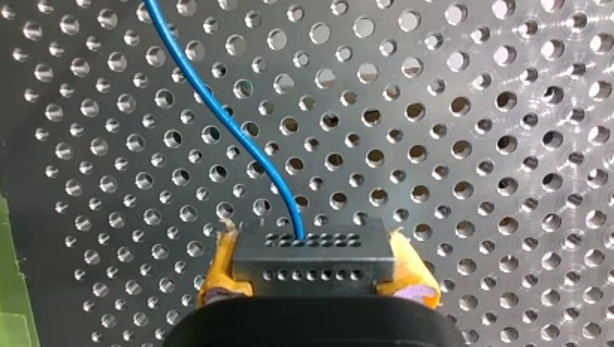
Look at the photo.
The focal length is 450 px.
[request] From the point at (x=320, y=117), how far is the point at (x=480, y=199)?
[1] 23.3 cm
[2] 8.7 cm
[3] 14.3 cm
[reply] [2] 8.7 cm
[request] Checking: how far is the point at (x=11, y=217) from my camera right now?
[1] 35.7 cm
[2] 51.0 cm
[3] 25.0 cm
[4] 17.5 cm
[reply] [3] 25.0 cm
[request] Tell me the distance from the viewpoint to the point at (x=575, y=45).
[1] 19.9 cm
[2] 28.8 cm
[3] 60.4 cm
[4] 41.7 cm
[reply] [1] 19.9 cm
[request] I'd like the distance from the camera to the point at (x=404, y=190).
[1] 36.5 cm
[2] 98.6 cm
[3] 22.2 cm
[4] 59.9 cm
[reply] [3] 22.2 cm
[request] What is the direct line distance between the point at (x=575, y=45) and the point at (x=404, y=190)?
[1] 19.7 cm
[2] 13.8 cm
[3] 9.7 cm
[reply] [3] 9.7 cm
